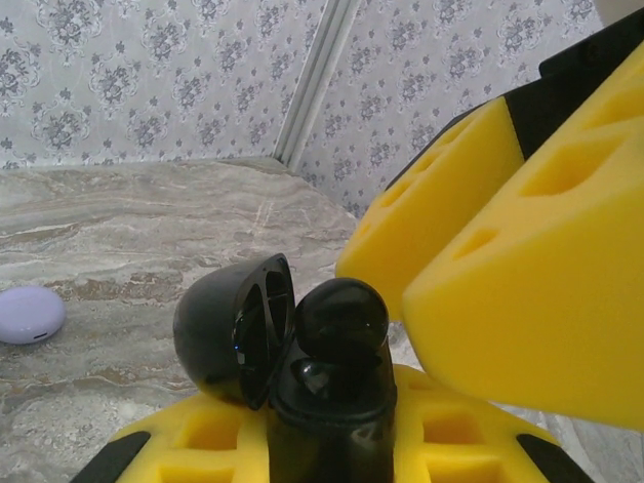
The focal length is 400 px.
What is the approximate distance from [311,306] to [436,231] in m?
0.042

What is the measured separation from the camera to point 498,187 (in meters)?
0.101

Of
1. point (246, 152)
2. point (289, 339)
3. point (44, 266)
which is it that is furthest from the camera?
point (246, 152)

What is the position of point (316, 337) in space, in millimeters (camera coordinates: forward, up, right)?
(69, -17, -1)

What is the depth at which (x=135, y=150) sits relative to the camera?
594 mm

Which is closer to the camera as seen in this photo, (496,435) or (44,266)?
(496,435)

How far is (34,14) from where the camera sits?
41.6cm

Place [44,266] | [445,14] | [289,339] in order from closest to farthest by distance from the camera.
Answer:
[289,339]
[44,266]
[445,14]

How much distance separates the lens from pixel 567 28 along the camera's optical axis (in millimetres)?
544

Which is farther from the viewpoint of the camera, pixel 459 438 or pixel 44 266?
pixel 44 266

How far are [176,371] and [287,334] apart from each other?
277 millimetres

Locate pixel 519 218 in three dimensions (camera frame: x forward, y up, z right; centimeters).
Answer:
(4.9, 0.3, 2.4)

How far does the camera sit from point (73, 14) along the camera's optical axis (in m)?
0.441

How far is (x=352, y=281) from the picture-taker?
2.90 inches

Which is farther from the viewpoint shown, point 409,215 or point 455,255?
point 409,215

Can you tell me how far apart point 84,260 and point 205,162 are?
1.038ft

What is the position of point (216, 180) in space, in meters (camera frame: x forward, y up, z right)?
(0.622, 0.093, -0.162)

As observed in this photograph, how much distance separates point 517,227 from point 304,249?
0.508 m

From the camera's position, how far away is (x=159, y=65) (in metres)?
0.548

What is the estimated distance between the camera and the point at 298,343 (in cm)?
7.3

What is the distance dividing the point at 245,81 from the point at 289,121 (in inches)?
6.00

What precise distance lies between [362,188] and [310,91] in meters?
0.216

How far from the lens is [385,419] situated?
0.191ft
